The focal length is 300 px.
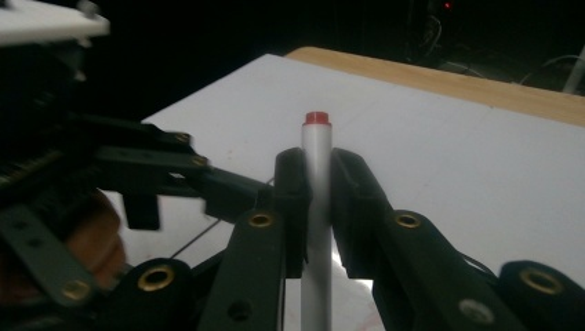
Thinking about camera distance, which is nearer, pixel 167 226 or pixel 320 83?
pixel 167 226

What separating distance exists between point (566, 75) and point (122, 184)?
5.696 feet

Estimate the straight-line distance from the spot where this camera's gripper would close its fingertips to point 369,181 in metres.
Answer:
0.036

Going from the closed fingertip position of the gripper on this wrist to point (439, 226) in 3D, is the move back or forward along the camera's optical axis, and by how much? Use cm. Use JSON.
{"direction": "forward", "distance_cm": 12.1}

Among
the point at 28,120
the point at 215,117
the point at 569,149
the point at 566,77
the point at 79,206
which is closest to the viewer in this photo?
the point at 28,120

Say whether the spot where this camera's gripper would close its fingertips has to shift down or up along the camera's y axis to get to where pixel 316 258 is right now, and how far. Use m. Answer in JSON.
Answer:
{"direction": "down", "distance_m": 0.020}

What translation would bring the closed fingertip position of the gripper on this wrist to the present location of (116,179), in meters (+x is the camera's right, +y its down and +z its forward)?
(-0.090, -0.002, 0.026)

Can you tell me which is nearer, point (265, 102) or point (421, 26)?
point (265, 102)

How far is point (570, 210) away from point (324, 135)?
0.240 meters

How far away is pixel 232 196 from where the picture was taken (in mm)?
141

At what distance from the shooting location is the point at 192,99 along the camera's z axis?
0.478 metres

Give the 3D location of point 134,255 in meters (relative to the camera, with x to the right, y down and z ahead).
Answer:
(-0.139, 0.079, 0.264)

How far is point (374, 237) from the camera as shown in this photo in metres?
0.073

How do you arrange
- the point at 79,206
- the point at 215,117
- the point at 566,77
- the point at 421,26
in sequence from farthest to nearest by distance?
the point at 421,26
the point at 566,77
the point at 215,117
the point at 79,206

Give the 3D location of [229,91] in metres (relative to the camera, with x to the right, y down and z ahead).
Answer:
(-0.098, -0.119, 0.475)

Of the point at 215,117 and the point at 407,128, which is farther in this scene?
the point at 215,117

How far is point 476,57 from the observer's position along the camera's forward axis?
5.172 ft

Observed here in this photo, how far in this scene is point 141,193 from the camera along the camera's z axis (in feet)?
0.478

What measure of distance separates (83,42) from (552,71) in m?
1.752

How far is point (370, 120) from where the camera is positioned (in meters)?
0.356

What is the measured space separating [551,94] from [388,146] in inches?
9.08

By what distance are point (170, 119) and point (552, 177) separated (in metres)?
0.449

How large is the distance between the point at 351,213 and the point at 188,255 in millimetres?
212

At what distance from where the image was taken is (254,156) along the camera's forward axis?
1.122 ft

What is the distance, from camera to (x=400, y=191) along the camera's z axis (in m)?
0.267

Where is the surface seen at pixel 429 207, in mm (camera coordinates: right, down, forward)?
(115, 34, 248)

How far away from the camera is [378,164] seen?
0.297m
